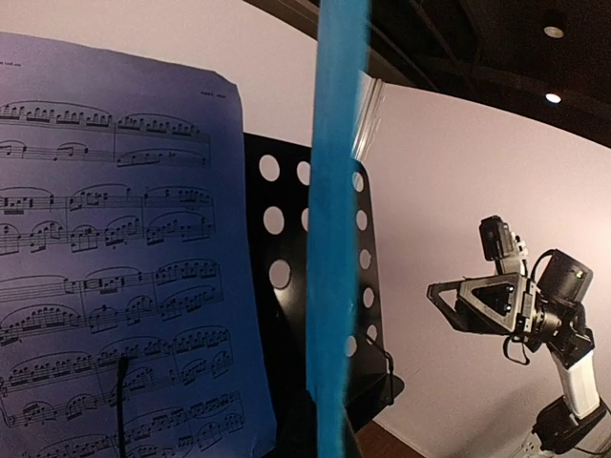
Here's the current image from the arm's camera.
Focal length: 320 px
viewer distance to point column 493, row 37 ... 213.3 centimeters
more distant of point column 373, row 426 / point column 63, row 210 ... point column 373, row 426
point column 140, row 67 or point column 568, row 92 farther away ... point column 568, row 92
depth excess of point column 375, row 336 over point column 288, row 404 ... 11.0 centimeters
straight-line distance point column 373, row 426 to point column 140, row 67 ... 98.2 centimeters
